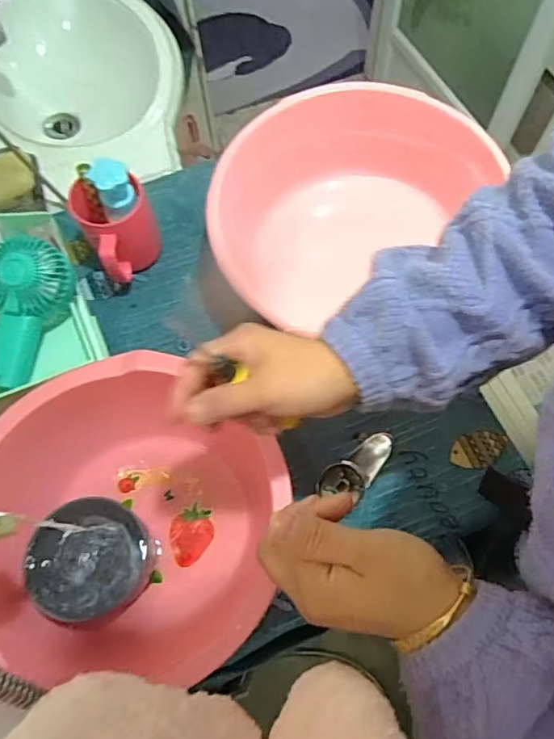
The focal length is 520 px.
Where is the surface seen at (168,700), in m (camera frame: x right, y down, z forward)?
(-0.043, 0.135, 0.211)

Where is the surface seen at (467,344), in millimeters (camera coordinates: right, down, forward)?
(126, -16, 330)

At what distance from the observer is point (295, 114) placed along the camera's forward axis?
24.28 inches

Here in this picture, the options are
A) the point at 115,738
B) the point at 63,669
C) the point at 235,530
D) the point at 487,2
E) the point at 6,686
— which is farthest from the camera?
the point at 487,2

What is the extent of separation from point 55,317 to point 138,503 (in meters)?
0.210

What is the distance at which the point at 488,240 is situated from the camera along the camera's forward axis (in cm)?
31.4

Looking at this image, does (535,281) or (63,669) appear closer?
(535,281)

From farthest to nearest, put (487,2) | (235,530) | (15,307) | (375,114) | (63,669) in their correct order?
(487,2), (375,114), (235,530), (15,307), (63,669)

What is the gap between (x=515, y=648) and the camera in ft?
0.775

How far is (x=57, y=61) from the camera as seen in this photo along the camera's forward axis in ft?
3.166

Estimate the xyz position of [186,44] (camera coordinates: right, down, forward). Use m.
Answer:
(-0.224, -0.821, 1.352)

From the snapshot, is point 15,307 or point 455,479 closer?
point 15,307

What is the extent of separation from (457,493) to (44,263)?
477 millimetres

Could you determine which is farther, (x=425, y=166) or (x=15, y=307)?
(x=425, y=166)

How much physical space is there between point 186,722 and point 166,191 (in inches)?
25.56

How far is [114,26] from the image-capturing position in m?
0.969

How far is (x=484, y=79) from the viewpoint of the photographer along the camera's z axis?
1316mm

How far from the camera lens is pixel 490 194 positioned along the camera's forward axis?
33.8 centimetres

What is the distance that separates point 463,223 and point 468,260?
1.27 inches

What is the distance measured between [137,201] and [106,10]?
0.585m

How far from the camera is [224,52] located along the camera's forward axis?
190.5 centimetres

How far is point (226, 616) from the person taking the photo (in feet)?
1.606

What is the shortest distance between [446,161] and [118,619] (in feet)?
2.053
